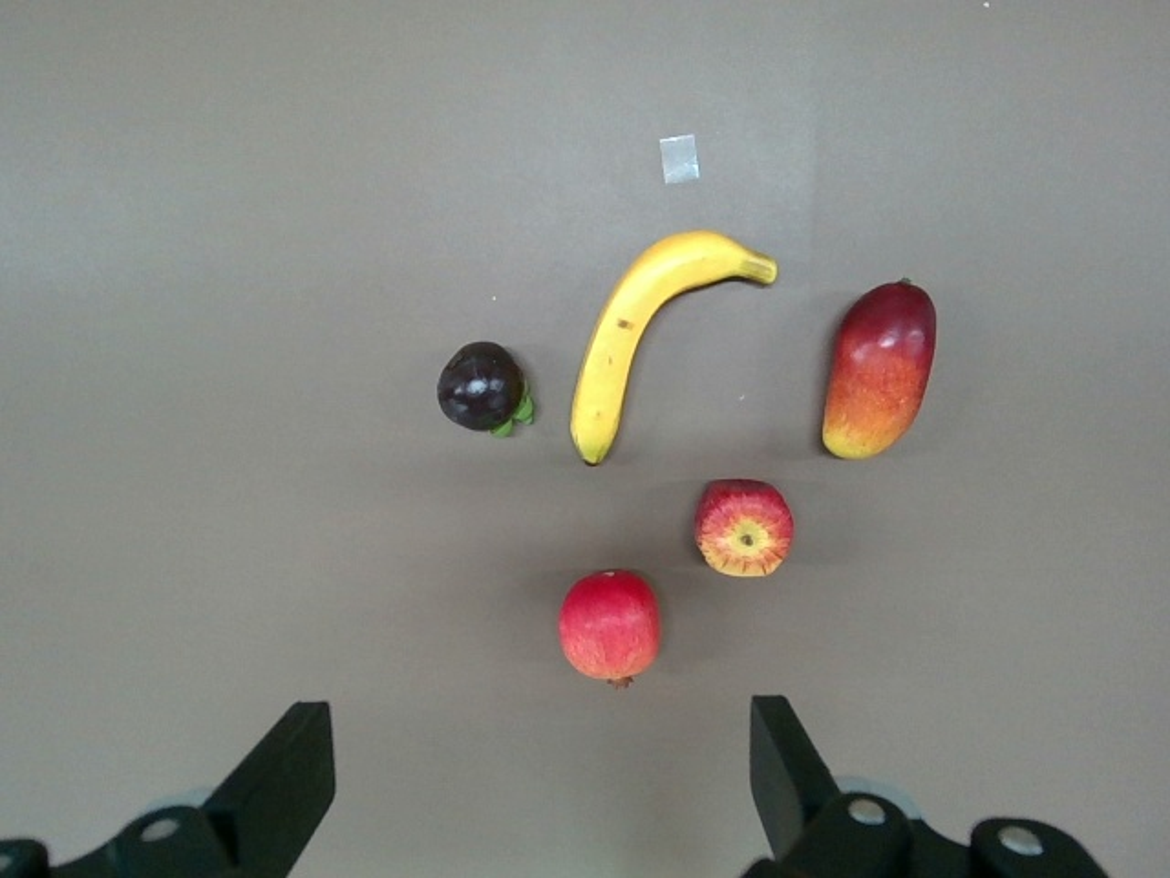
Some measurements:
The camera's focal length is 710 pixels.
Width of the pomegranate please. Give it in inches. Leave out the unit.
2.9

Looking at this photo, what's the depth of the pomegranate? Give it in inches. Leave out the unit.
19.5

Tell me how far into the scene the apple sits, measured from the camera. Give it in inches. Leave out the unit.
18.5

